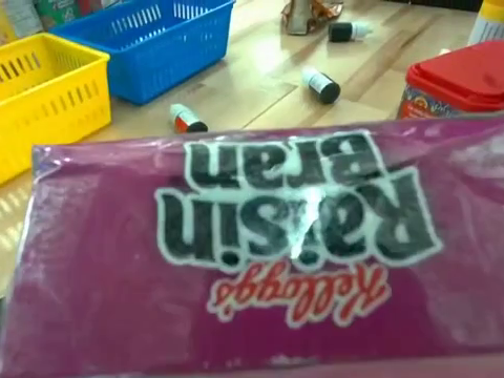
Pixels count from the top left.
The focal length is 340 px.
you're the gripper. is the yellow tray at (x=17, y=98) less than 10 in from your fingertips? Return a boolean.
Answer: true
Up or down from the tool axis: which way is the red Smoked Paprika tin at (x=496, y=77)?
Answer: up
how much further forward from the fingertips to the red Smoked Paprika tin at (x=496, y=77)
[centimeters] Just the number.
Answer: 6.0
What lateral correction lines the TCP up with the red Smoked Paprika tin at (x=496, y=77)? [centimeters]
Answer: 10.4 right
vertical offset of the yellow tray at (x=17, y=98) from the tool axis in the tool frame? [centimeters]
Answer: 3.8 up
